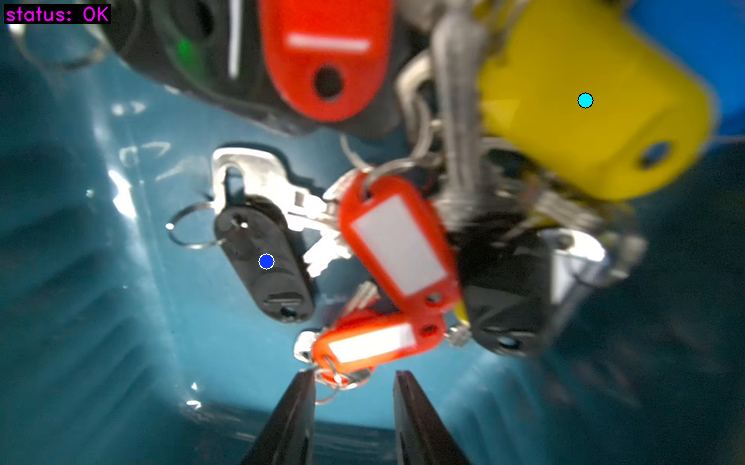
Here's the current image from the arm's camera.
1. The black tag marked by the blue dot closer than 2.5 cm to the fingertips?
no
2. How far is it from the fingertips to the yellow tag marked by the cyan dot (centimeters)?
9.6 cm
